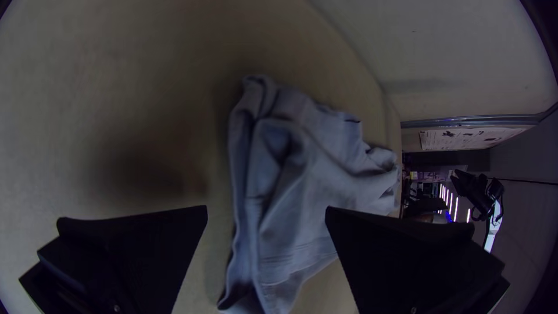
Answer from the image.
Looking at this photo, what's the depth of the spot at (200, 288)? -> Somewhere near 12.3 cm.
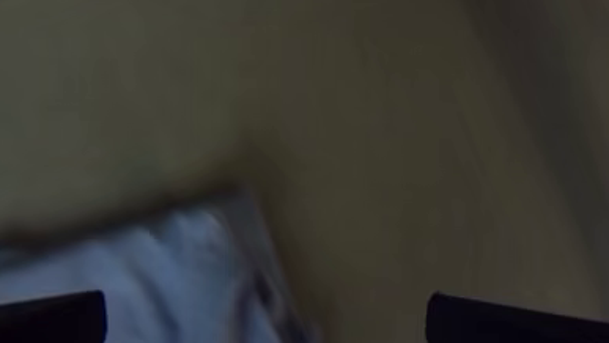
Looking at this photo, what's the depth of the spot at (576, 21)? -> Somewhere near 47.9 cm.
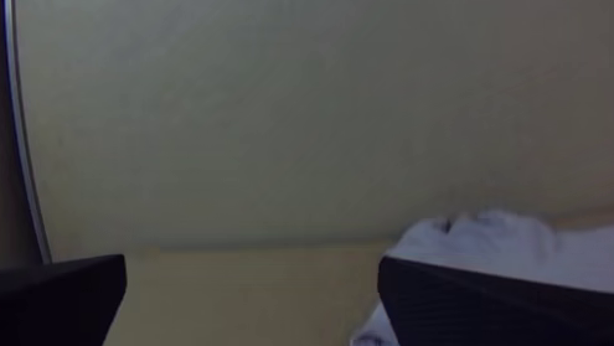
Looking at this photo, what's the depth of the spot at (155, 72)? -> Somewhere near 55.1 cm.
